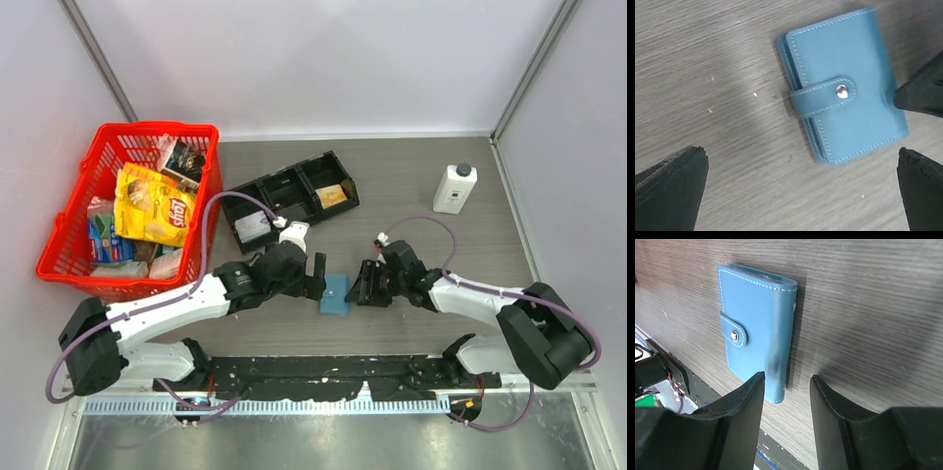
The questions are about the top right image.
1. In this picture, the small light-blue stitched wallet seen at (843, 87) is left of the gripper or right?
I'd say right.
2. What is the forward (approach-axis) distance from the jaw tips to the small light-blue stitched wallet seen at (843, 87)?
9.1 centimetres forward.
